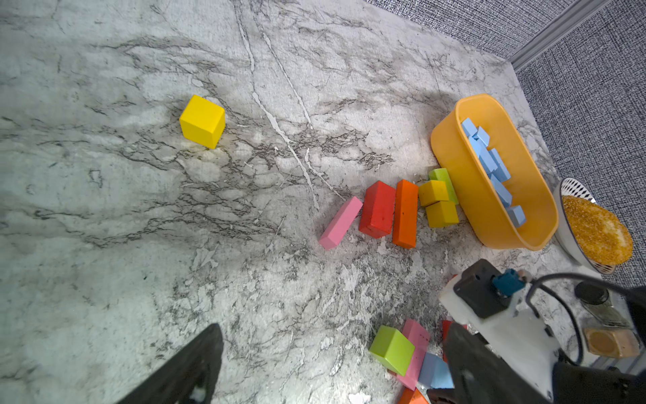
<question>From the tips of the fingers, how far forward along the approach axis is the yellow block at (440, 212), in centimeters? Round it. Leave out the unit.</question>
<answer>21</answer>
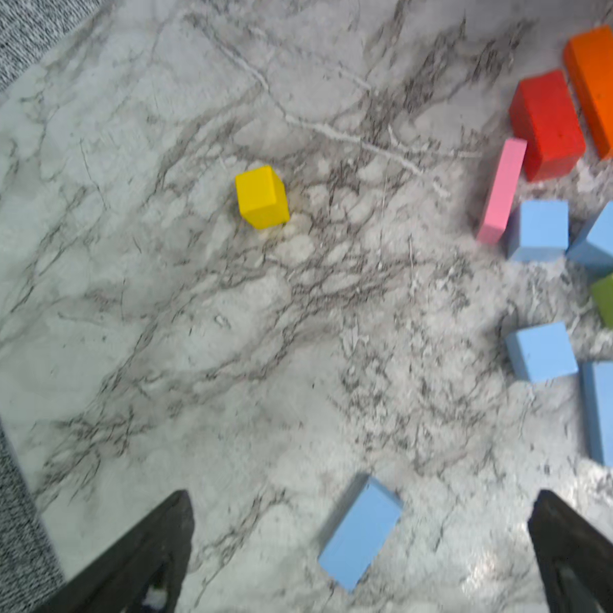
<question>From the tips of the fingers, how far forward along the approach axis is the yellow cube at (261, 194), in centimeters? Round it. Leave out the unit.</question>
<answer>20</answer>
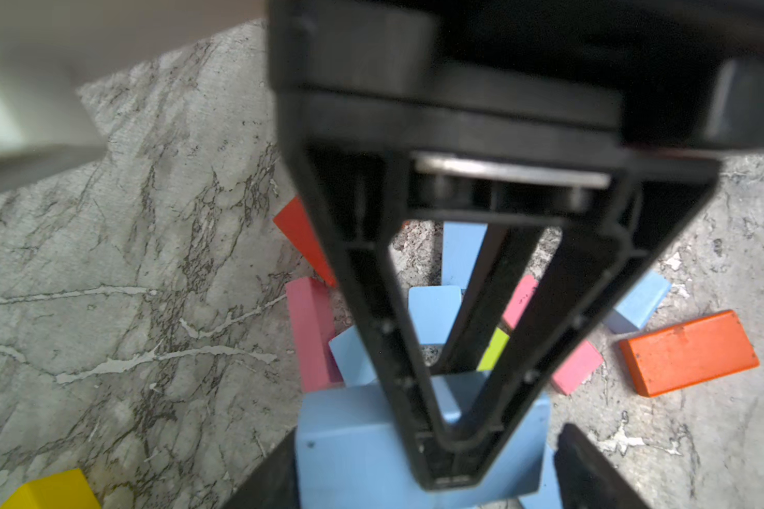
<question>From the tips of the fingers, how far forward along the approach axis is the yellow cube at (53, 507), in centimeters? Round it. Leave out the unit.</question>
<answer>4</answer>
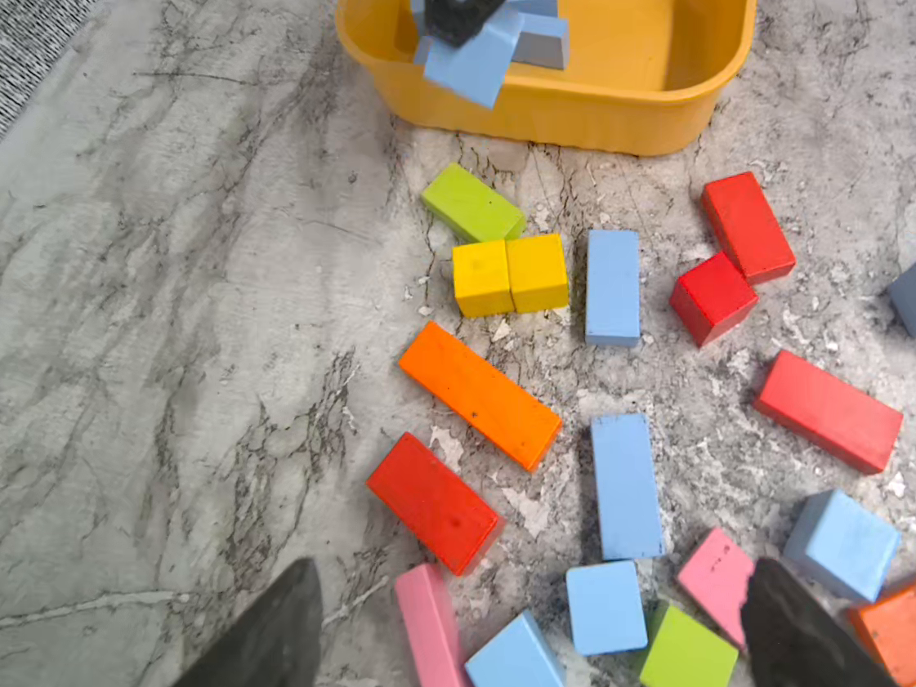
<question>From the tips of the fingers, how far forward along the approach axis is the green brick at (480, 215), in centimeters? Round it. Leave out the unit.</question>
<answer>23</answer>
